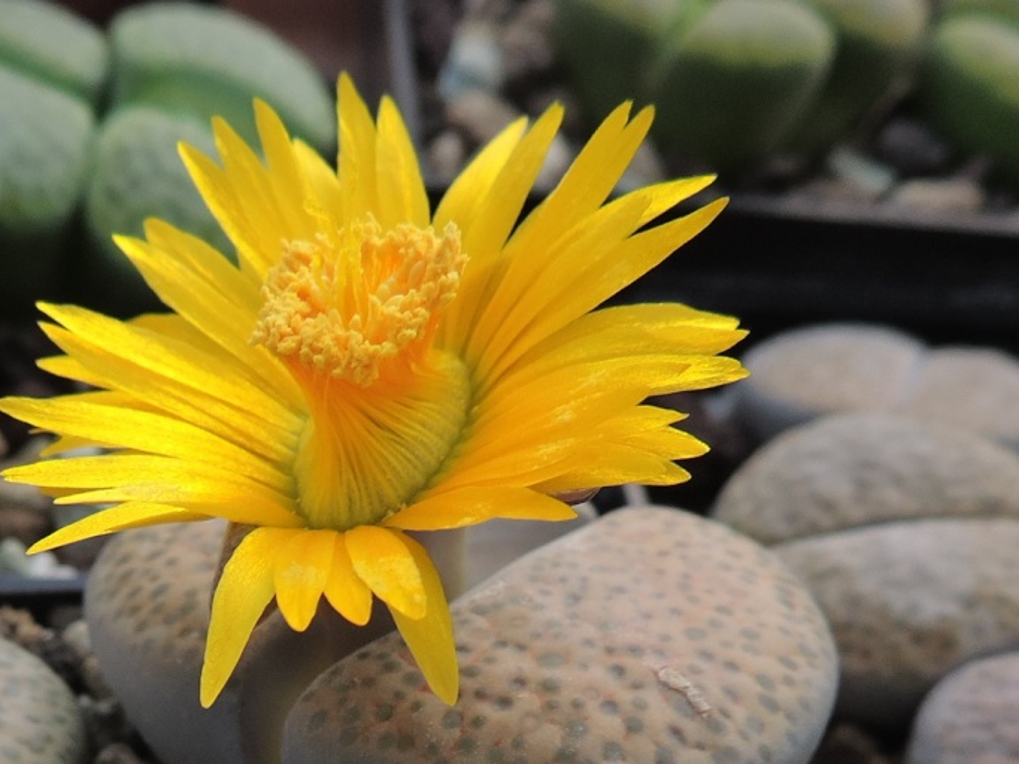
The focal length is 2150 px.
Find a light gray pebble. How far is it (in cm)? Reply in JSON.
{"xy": [939, 196], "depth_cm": 16.8}
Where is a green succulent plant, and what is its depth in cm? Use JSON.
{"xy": [136, 199], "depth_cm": 13.8}
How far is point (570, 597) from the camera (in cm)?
9.9
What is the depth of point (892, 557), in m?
0.121
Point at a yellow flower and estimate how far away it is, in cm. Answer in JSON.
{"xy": [381, 364], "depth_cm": 9.2}
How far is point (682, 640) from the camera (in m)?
0.097
